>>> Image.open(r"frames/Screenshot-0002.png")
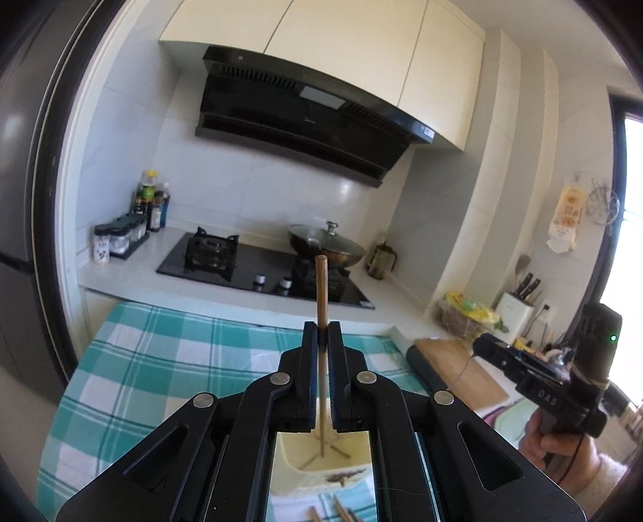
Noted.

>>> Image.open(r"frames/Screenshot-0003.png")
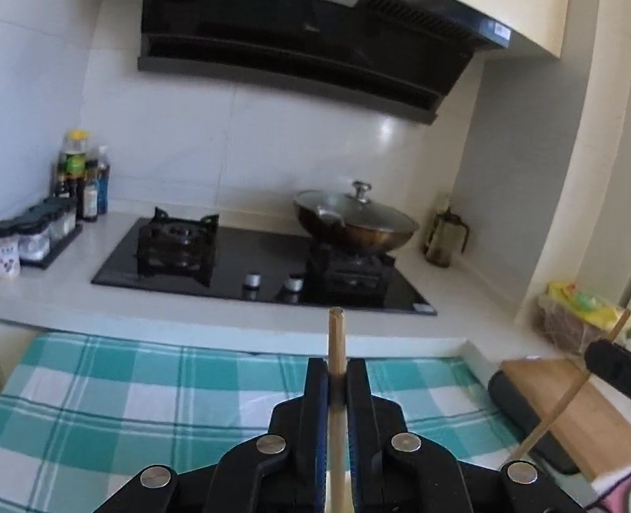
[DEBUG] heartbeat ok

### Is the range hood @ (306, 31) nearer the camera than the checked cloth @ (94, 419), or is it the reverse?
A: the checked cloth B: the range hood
A: the checked cloth

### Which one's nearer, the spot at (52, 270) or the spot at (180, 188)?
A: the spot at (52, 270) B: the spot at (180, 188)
A: the spot at (52, 270)

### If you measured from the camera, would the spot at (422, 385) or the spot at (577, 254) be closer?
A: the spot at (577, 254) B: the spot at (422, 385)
B: the spot at (422, 385)

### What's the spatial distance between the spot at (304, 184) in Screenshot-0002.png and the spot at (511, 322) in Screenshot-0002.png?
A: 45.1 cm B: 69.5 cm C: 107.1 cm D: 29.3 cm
C: 107.1 cm

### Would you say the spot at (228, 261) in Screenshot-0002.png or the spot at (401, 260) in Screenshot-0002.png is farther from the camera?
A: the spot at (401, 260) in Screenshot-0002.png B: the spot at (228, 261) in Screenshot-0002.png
A: the spot at (401, 260) in Screenshot-0002.png

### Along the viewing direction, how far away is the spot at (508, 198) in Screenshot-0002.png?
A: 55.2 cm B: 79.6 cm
B: 79.6 cm

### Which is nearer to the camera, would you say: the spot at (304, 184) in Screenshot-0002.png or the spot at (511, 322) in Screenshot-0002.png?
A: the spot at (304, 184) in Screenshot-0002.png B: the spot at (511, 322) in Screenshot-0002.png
B: the spot at (511, 322) in Screenshot-0002.png

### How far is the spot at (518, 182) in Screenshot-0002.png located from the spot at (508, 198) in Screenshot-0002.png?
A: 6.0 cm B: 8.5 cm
B: 8.5 cm

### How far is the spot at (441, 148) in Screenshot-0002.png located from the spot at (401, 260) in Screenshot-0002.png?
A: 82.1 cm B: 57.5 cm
B: 57.5 cm

